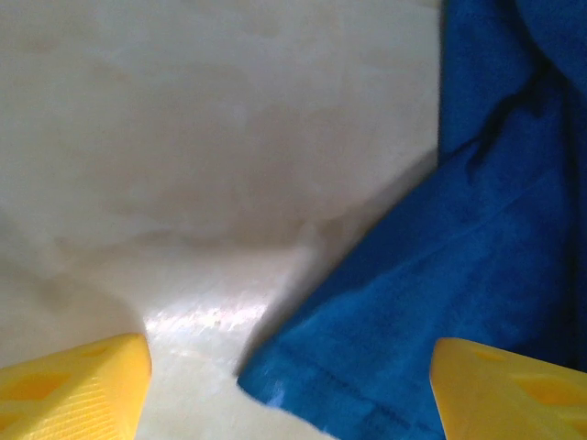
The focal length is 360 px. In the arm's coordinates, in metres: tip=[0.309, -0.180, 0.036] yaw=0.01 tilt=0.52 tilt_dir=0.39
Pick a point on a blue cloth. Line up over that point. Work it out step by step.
Blue cloth: pixel (478, 258)
Where the gripper would land: (257, 315)
Error right in the picture ≈ 0.091 m
Error up in the picture ≈ 0.006 m
Picture right, in the arm's axes = (cos(yaw), sin(yaw)) = (cos(0.01), sin(0.01)) = (1.000, 0.010)
Picture up, in the arm's axes = (-sin(yaw), cos(yaw)) = (-0.010, 1.000)
Move = error right * picture right + error up * picture up = 0.091 * (1.000, 0.010) + 0.006 * (-0.010, 1.000) = (0.091, 0.007) m
Goal = tip + move = (0.309, -0.180) + (0.091, 0.007) = (0.400, -0.173) m
Distance to move = sqrt(0.091^2 + 0.007^2) = 0.091 m
Lined up already (within 0.02 m)? 0.091 >= 0.02, so no
